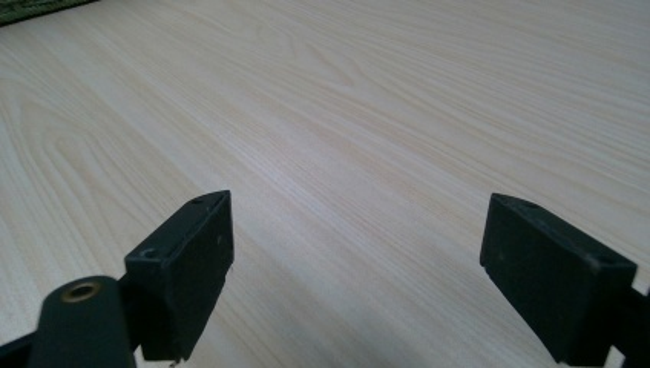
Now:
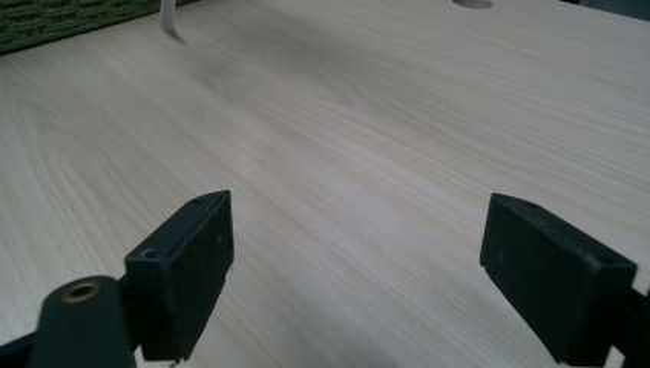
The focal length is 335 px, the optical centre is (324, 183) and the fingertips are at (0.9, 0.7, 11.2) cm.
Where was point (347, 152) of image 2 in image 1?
[349, 134]
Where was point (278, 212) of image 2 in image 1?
[276, 197]
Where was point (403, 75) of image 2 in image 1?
[407, 54]
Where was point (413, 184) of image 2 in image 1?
[417, 168]
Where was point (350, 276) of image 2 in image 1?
[351, 265]
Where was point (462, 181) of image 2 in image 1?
[468, 165]
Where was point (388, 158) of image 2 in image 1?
[392, 141]
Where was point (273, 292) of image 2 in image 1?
[271, 281]
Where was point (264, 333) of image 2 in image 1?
[261, 325]
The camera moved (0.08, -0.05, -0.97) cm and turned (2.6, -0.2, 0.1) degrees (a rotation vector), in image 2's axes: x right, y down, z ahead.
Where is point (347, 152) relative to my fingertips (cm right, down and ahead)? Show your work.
Match in image 1: (349, 134)
Lens distortion: small
With the camera's turn undone = (349, 134) rotated by (-2.6, 0.2, -0.1) degrees = (350, 149)
Disparity in x = 350 - 347 = 3 px, too small to triangulate
Estimated depth ≈ 21.7 cm
Right of the camera = (x - centre x) × depth / focal length = (347 - 324) × 21.7 / 335 = 1.5 cm
Down from the camera = (y - centre y) × depth / focal length = (152 - 183) × 21.7 / 335 = -2.0 cm
Offset = (right, down, depth) - fingertips = (1.5, -2.0, 21.7) - (0.9, 0.7, 11.2) = (0.6, -2.7, 10.5) cm
Between the fingers? no
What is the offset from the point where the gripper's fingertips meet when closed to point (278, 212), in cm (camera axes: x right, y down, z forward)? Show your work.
Match in image 1: (276, 197)
Lens distortion: small
With the camera's turn undone = (276, 197) rotated by (-2.6, 0.2, -0.1) degrees = (277, 212)
Disparity in x = 277 - 278 = -1 px, too small to triangulate
Estimated depth ≈ 18.3 cm
Right of the camera = (x - centre x) × depth / focal length = (278 - 324) × 18.3 / 335 = -2.5 cm
Down from the camera = (y - centre y) × depth / focal length = (212 - 183) × 18.3 / 335 = 1.6 cm
Offset = (right, down, depth) - fingertips = (-2.5, 1.6, 18.3) - (0.9, 0.7, 11.2) = (-3.4, 0.9, 7.1) cm
Between the fingers? no
